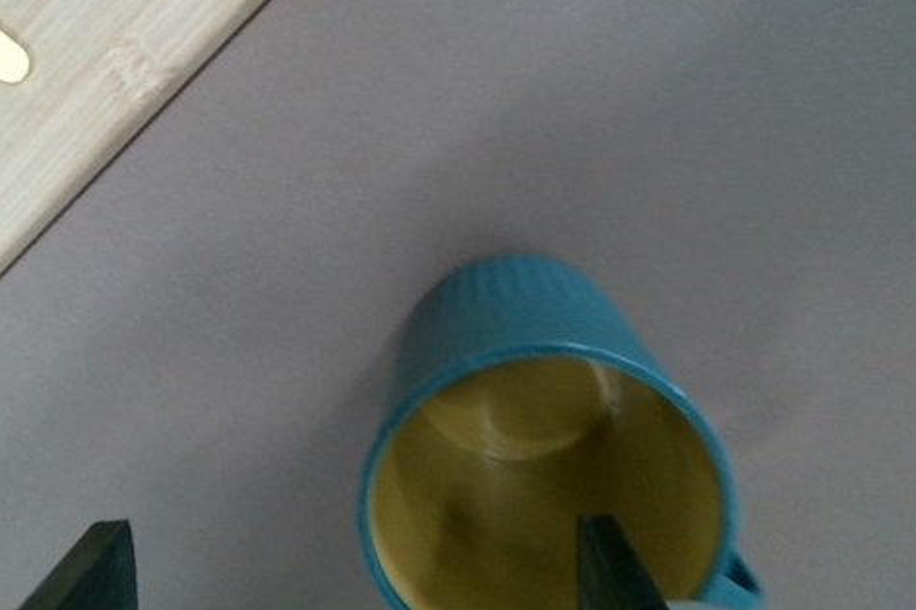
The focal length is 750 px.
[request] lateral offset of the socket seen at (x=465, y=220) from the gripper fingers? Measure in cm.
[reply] no socket visible
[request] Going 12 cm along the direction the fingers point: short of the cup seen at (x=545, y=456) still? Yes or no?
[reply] no
